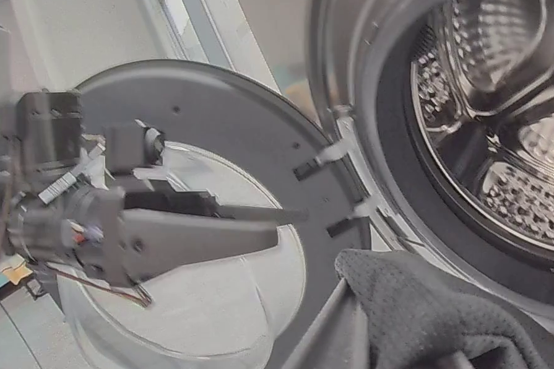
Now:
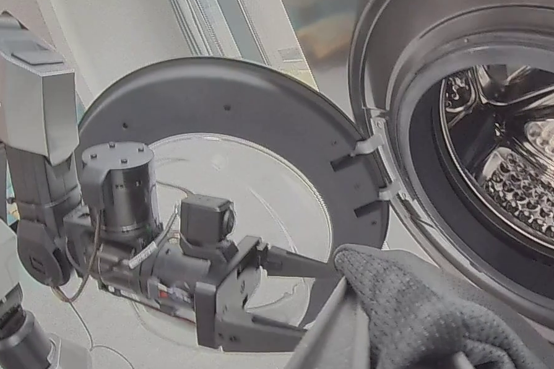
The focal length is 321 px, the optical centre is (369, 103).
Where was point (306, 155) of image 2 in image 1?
[266, 165]
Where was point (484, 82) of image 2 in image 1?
[468, 91]
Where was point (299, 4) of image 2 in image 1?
[258, 11]
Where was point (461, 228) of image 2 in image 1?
[455, 242]
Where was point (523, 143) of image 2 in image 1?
[520, 153]
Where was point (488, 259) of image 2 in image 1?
[491, 275]
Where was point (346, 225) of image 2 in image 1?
[320, 249]
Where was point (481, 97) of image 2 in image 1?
[467, 110]
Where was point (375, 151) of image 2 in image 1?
[345, 157]
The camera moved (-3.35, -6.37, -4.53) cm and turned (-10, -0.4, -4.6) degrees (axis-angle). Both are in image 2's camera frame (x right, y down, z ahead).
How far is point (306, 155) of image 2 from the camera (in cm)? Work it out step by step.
Same point in image 1: (266, 165)
Lens distortion: small
With the camera's turn undone = (266, 165) rotated by (10, 0.4, 4.6) degrees = (268, 100)
Shift in y = 100 - 155 = -55 px
Pixels from centre = 100 - 103 = -3 px
Depth = (focal length * move down - pixels from centre * move ahead) / shift = (321 * (-6.37) - (-3) * (-4.53)) / (-55) = (-2044.77 - 13.59) / (-55) = -2058.36 / (-55) = 37.4 cm
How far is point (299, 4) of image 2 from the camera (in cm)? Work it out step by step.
Same point in image 1: (258, 11)
Lens distortion: too large to triangulate
Estimated depth ≈ 37.8 cm
